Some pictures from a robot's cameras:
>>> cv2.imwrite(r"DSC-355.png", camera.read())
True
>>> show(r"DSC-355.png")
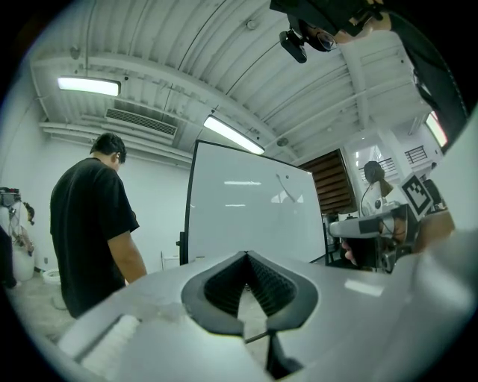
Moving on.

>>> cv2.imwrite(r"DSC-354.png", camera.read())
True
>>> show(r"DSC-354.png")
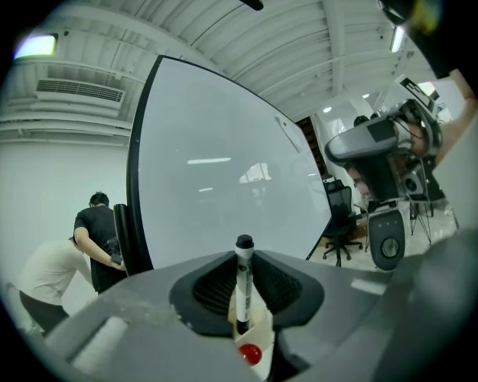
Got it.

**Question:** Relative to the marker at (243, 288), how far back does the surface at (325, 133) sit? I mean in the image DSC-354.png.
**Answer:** 186.6 centimeters.

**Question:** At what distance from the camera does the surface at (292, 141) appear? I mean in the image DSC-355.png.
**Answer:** 215.8 centimeters.

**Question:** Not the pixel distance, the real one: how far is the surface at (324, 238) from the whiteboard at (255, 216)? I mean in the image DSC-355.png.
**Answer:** 84.6 centimeters.

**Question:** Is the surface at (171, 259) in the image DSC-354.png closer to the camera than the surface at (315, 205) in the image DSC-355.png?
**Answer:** Yes.

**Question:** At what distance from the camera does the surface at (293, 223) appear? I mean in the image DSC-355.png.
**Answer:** 80.3 centimeters.

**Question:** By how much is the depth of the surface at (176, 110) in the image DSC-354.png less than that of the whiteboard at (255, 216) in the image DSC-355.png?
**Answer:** 46.4 centimeters.

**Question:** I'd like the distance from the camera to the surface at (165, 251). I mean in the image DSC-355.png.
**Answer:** 165.9 centimeters.

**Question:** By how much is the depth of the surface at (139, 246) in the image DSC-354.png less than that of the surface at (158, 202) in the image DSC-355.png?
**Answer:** 170.1 centimeters.

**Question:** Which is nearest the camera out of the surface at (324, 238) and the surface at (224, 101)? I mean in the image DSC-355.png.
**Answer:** The surface at (324, 238).

